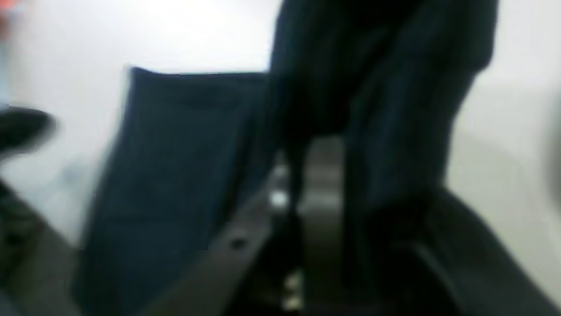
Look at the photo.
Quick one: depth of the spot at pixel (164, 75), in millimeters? 421
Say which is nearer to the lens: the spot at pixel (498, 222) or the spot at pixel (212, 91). spot at pixel (498, 222)
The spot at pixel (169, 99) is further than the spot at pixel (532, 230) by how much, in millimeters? 203
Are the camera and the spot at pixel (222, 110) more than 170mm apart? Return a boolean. True
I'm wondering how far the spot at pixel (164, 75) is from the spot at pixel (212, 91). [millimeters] 71
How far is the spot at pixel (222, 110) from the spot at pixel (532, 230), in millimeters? 224
